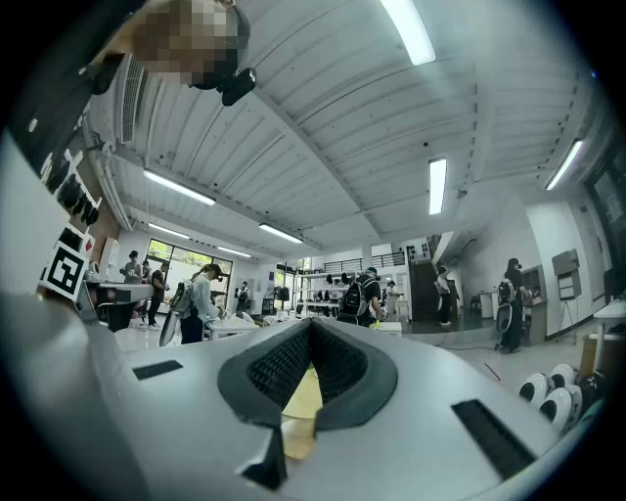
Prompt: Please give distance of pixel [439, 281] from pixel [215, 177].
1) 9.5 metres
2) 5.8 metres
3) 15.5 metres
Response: 2

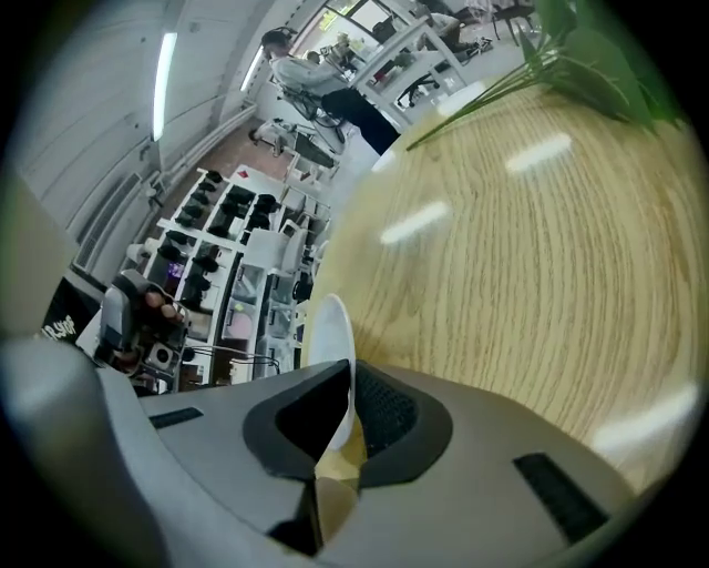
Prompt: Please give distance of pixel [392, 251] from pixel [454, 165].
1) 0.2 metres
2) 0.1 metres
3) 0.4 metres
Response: 2

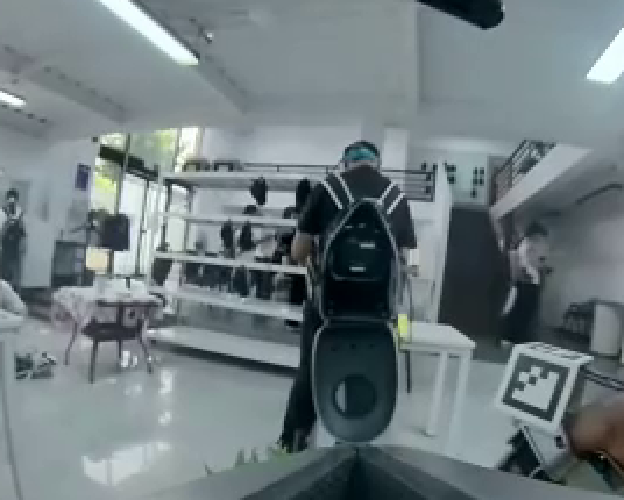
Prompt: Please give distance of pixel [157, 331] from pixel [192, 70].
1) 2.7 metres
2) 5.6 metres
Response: 1

